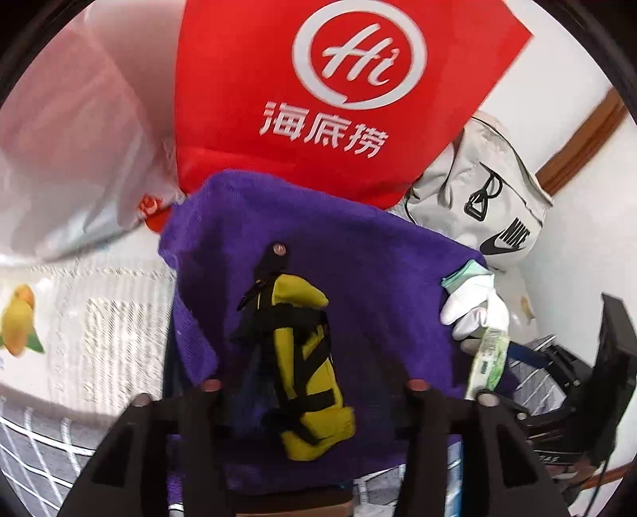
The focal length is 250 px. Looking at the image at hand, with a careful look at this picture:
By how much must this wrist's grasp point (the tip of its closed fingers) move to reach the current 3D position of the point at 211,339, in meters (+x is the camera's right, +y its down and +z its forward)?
(-0.065, 0.005, 0.011)

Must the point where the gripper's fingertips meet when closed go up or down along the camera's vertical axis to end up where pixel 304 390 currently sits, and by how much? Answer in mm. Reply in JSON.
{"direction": "down", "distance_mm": 25}

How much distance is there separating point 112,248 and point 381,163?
0.789 ft

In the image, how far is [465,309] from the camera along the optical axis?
0.21 metres

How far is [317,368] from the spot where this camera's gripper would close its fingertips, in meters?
0.02

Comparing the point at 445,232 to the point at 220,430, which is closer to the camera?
the point at 220,430

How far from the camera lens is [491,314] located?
0.19 meters

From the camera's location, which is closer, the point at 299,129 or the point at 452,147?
the point at 299,129

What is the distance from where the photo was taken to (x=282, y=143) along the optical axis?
16.5 cm

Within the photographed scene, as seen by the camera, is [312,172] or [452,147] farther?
[452,147]

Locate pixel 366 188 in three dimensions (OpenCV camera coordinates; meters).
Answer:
(0.049, -0.084, 0.219)

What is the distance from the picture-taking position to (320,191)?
8.05 inches

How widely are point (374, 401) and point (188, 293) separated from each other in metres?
0.15

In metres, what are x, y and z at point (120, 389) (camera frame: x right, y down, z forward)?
(-0.131, 0.076, 0.113)

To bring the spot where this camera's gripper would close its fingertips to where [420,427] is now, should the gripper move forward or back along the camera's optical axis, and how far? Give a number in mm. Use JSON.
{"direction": "back", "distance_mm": 73}

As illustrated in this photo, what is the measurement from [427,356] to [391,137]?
19.8 centimetres

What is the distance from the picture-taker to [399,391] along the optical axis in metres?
0.08

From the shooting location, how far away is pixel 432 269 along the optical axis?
10.20 inches

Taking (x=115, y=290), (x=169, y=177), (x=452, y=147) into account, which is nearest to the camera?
(x=115, y=290)

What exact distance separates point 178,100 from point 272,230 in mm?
132

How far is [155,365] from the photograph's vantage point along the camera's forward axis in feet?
0.43

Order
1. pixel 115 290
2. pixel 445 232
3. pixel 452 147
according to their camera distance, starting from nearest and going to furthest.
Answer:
pixel 115 290 → pixel 452 147 → pixel 445 232

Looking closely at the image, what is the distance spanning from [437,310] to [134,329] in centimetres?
27.9

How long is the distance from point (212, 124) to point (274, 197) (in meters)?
0.08

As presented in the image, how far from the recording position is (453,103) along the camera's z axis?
0.434 feet

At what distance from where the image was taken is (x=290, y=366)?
0.406 ft

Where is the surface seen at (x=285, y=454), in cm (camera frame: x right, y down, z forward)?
(-1.7, 10.4, 11.5)
